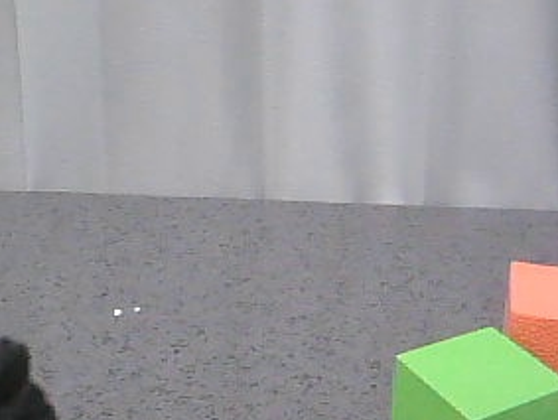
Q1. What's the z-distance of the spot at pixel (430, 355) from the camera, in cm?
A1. About 46.5 centimeters.

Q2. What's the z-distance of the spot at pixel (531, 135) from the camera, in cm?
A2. About 75.4 centimeters.

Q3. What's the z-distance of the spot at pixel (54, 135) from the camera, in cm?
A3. About 77.7 centimeters.

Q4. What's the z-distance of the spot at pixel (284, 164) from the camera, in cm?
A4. About 78.2 centimeters.

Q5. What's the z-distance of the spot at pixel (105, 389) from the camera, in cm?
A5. About 54.8 centimeters.

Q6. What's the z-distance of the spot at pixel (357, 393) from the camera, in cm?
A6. About 54.3 centimeters.

